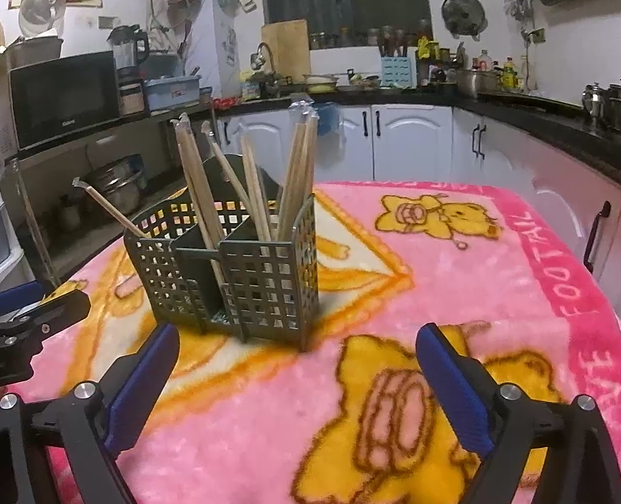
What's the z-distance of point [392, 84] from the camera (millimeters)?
~1693 millimeters

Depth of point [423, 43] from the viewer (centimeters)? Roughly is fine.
~149 centimeters

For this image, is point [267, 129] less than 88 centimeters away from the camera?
nope

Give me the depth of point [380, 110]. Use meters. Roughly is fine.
~1.37 meters

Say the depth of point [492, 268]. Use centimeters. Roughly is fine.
~34 centimeters

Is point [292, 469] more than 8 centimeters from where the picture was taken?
yep

